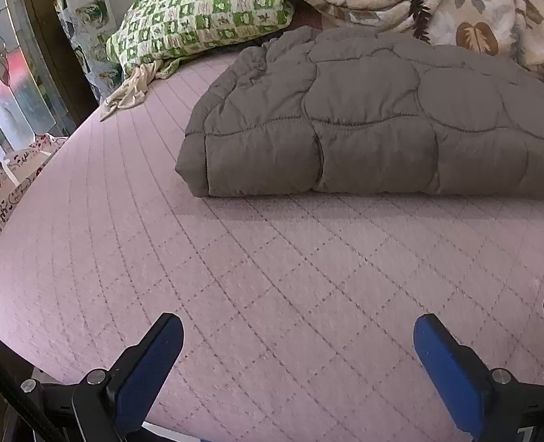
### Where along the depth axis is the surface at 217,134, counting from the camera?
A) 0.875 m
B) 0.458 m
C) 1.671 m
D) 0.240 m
D

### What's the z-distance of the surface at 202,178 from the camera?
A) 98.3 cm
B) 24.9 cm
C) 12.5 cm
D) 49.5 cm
B

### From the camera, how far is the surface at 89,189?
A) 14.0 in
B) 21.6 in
A

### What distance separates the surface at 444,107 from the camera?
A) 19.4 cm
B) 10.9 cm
A

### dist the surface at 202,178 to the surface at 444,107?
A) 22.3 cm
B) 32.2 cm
A

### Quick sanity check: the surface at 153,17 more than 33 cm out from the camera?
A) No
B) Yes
B

